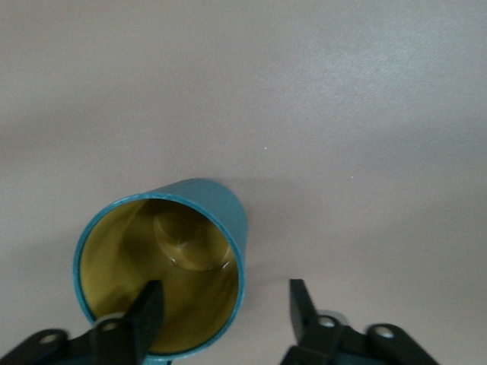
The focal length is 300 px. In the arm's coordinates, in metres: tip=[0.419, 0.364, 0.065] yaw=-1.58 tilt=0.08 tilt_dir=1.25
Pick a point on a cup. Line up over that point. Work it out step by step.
Cup: at (203, 260)
Going straight down, the gripper lands at: (227, 284)
Error right in the picture ≈ -0.024 m
Error up in the picture ≈ -0.001 m
Picture right, in the arm's axes = (cos(yaw), sin(yaw)) = (cos(-1.58), sin(-1.58)) = (-0.009, -1.000)
Picture up, in the arm's axes = (-sin(yaw), cos(yaw)) = (1.000, -0.009)
Move = error right · picture right + error up · picture up = -0.024 · (-0.009, -1.000) + (-0.001) · (1.000, -0.009) = (-0.001, 0.024) m
New position = tip + move = (0.419, 0.364) + (-0.001, 0.024) = (0.418, 0.388) m
Distance to move = √((-0.001)² + 0.024²) = 0.024 m
Lined up already (within 0.02 m)? 0.024 ≥ 0.02, so no
